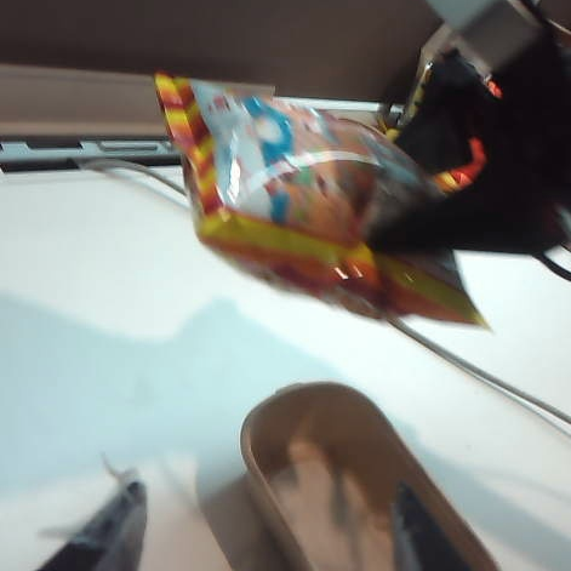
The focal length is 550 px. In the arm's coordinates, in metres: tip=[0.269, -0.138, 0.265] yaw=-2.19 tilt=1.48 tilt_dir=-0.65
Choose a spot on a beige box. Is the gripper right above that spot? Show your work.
Beige box: pixel (255, 456)
Where the gripper would land: below the image
Error right in the image ≈ 0.030 m
Error up in the image ≈ 0.166 m
Image right, in the arm's axes = (cos(yaw), sin(yaw)) = (cos(-2.19), sin(-2.19)) = (-0.580, -0.814)
Image up, in the arm's axes = (-sin(yaw), cos(yaw)) = (0.814, -0.580)
Move = error right · image right + error up · image up = 0.030 · (-0.580, -0.814) + 0.166 · (0.814, -0.580) = (0.118, -0.121) m
Target = tip + move = (0.269, -0.138) + (0.118, -0.121) = (0.387, -0.259) m
Distance to move = √(0.118² + (-0.121)²) = 0.169 m
Lined up (within 0.02 m)? 0.169 ≥ 0.02, so no
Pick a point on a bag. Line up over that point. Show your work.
Bag: pixel (285, 183)
Where the gripper would land: below the image
Error right in the image ≈ -0.004 m
Error up in the image ≈ 0.145 m
Image right, in the arm's axes = (cos(yaw), sin(yaw)) = (cos(-2.19), sin(-2.19)) = (-0.580, -0.814)
Image up, in the arm's axes = (-sin(yaw), cos(yaw)) = (0.814, -0.580)
Move = error right · image right + error up · image up = -0.004 · (-0.580, -0.814) + 0.145 · (0.814, -0.580) = (0.120, -0.081) m
Target = tip + move = (0.269, -0.138) + (0.120, -0.081) = (0.389, -0.219) m
Distance to move = √(0.120² + (-0.081)²) = 0.145 m
Already lined up (within 0.02 m)? 0.145 ≥ 0.02, so no
